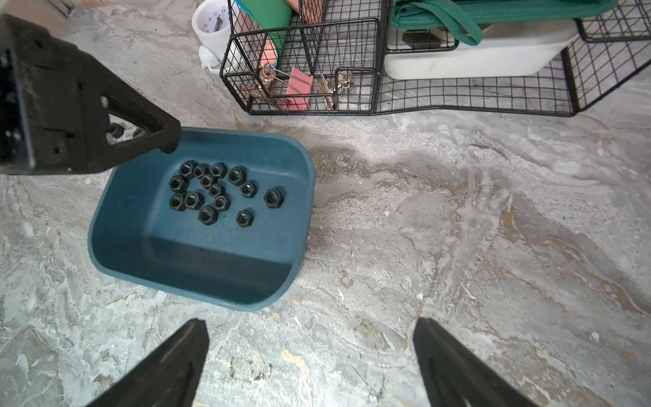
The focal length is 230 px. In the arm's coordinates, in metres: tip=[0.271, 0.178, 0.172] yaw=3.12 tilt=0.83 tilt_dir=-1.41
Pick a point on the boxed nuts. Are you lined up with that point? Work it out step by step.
Boxed nuts: pixel (207, 215)
Where the gripper would land if it went straight down: (344, 306)
Error right in the image ≈ -0.173 m
Error up in the image ≈ 0.100 m
Image right, in the arm's axes = (cos(yaw), sin(yaw)) = (cos(3.12), sin(3.12)) = (-1.000, 0.022)
Image up, in the arm's axes = (-sin(yaw), cos(yaw)) = (-0.022, -1.000)
Move = error right * image right + error up * image up = -0.173 * (-1.000, 0.022) + 0.100 * (-0.022, -1.000) = (0.171, -0.104) m
New position = tip + move = (0.271, 0.178) + (0.171, -0.104) = (0.442, 0.074) m
Length of the move = sqrt(0.171^2 + (-0.104)^2) = 0.200 m
Lined up (within 0.02 m)? 0.200 >= 0.02, so no
